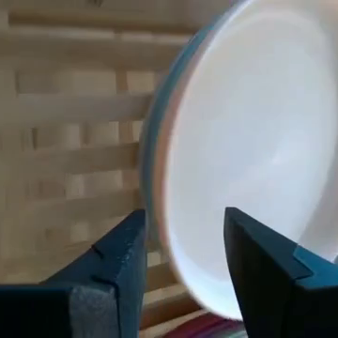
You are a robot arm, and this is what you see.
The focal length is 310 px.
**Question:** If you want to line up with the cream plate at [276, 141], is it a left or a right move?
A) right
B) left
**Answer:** A

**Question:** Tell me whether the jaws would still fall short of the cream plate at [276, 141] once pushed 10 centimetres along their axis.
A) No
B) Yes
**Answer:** A

